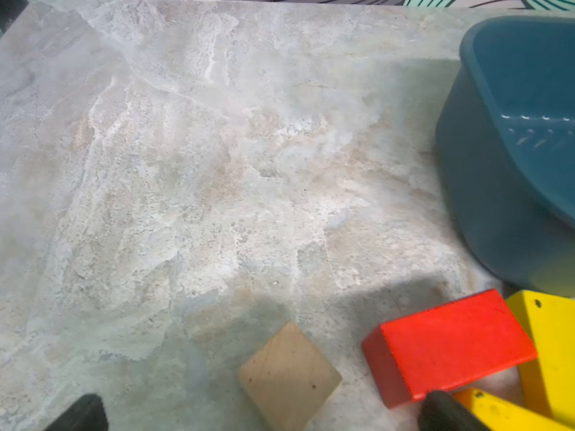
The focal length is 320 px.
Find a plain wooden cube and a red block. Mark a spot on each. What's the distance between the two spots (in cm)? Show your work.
Plain wooden cube: at (289, 378), depth ≈ 11.7 cm
Red block: at (441, 347), depth ≈ 12.4 cm
Gap in the image plane ≈ 6.0 cm
Depth gap = 12.4 - 11.7 = 0.7 cm
Distance = √(gap in the image plane² + depth gap²) = √(6.0² + 0.7²) = 6.0 cm
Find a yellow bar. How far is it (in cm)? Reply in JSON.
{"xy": [569, 386], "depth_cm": 13.1}
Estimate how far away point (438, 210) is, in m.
0.193
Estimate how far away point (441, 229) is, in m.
0.186
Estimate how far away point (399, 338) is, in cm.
12.5
